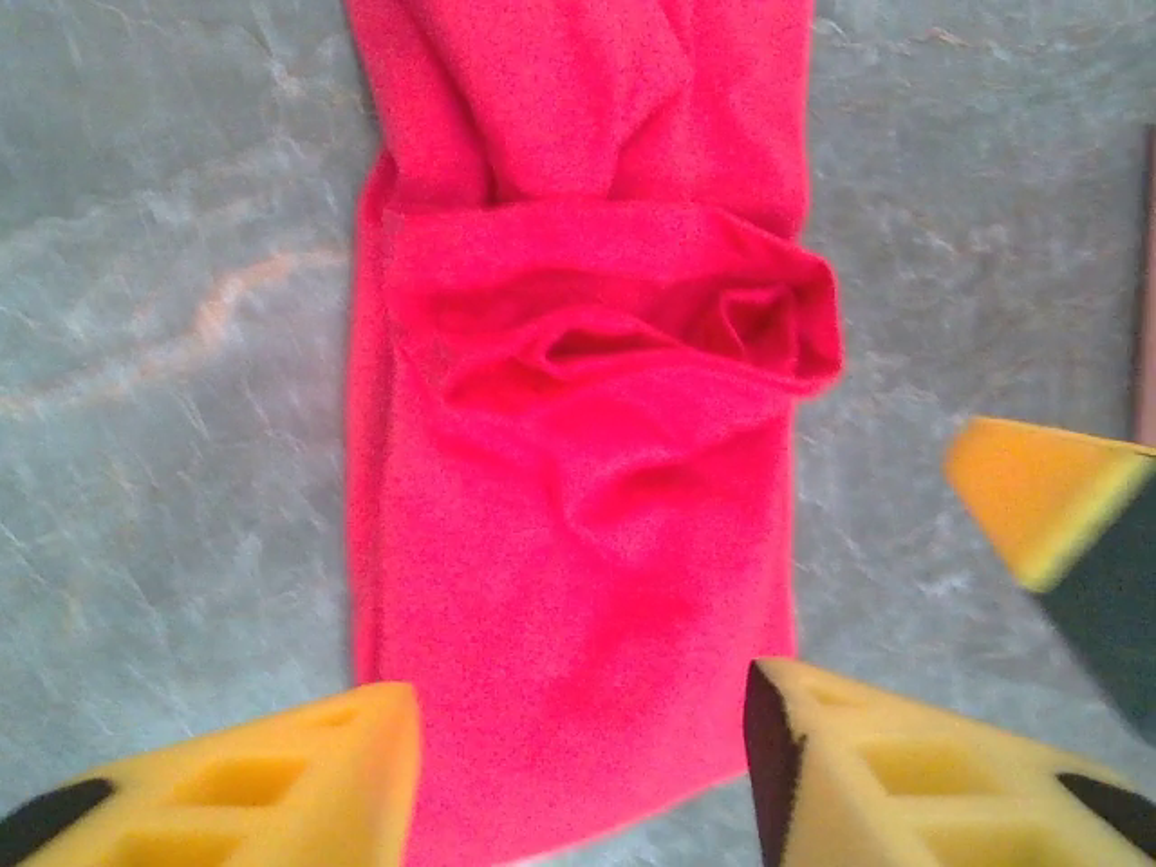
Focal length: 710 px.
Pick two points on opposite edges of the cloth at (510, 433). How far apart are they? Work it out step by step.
True size ≈ 14.2 cm
Edges: (349, 433), (790, 433)
Apparent size = 790 - 349 = 441 px
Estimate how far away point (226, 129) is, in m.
0.188
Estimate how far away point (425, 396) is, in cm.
19.5
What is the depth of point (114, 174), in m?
0.178
